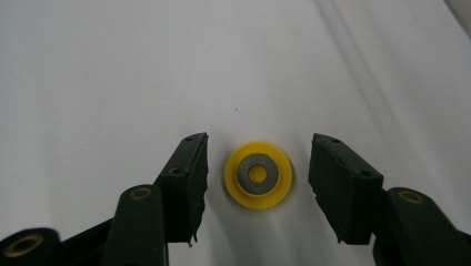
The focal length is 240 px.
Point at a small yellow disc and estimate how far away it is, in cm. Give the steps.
Pixel: (266, 201)
Edges: (224, 175), (291, 175)
Size in the image = 291 - 224 = 67 px
Actual size ~ 3.0 cm
Depth = focal length * actual size / size in the image = 240 * 3.0 / 67 = 10.7 cm
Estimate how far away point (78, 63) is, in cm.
13.6
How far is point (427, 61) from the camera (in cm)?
12.0
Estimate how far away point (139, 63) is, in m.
0.133
